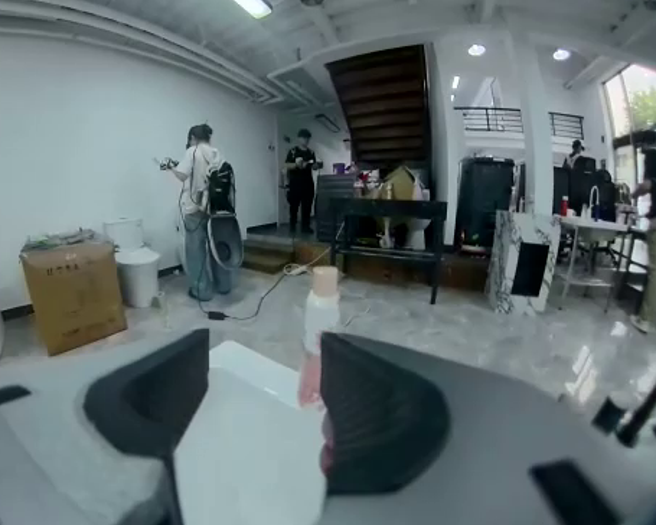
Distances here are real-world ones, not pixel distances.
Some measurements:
Input: Judging from the image, how far is the point at [351, 129] from the point at [204, 250]? Reply in plain English.
Output: The vector from the point at [351, 129] to the point at [204, 250] has a length of 3.04 m.
Input: How long would a straight line from the point at [427, 153] to the point at [444, 234] be? Reply in plain English.
Output: The estimated distance from the point at [444, 234] to the point at [427, 153] is 1.74 m.
Input: Is the point at [392, 163] or is the point at [444, 234] the farther one from the camera? Reply in plain English.
Output: For the point at [392, 163] versus the point at [444, 234], the deeper object is the point at [392, 163].
Input: depth from camera for the point at [204, 250]
Reply in plain English.
Output: Seen from the camera, the point at [204, 250] lies at a depth of 1.55 m.
Input: What's the camera depth reading for the point at [351, 129]? Reply in plain English.
Output: The range from the camera to the point at [351, 129] is 3.23 m.
Input: Find the real distance, not the image one, between the point at [392, 163] and the point at [388, 58]. Reply in plain English.
Output: Measured in 3D, the distance from the point at [392, 163] to the point at [388, 58] is 1.77 m.
Input: From where the camera stands, is the point at [427, 153] or the point at [388, 58] closer? Reply in plain English.
Output: In the comparison between the point at [427, 153] and the point at [388, 58], the closer to the camera is the point at [388, 58].
Input: I'd like the distance from the camera to the point at [235, 61]. Reply in plain English.
Output: The depth of the point at [235, 61] is 1.81 m.
